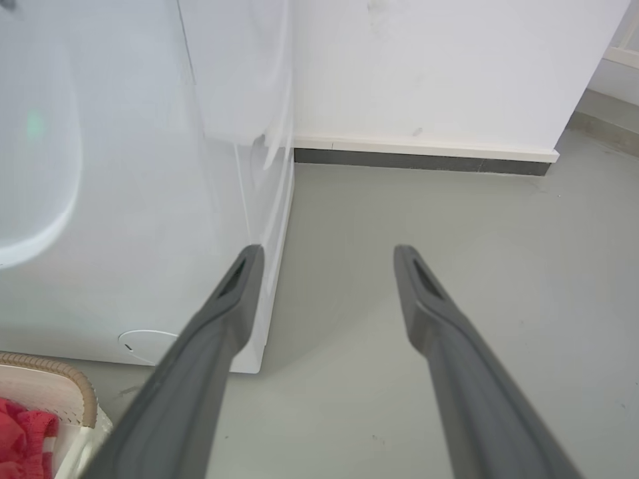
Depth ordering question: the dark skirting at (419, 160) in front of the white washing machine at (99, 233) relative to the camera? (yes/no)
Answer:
no
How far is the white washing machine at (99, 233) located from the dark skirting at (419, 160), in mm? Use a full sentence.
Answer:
From the white washing machine at (99, 233) to the dark skirting at (419, 160) it is 779 mm.
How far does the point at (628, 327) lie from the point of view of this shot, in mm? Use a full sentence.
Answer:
The distance between the lens and the point at (628, 327) is 553 mm.
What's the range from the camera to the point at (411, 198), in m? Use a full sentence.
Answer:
In this image, the depth of the point at (411, 198) is roughly 0.803 m.
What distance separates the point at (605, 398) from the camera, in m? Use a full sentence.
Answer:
The z-distance from the camera to the point at (605, 398) is 0.467 m.
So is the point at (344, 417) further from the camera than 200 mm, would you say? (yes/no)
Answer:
yes
